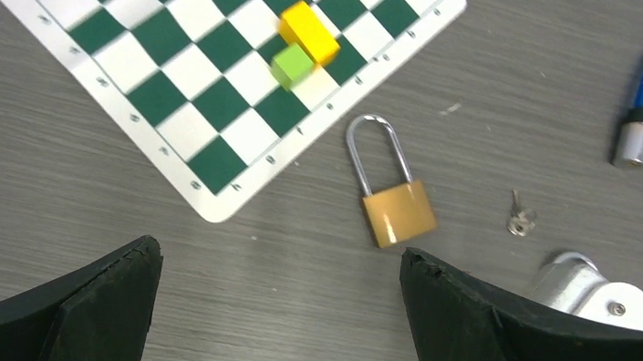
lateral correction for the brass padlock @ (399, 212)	right
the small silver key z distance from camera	36.9 centimeters
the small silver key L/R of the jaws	right
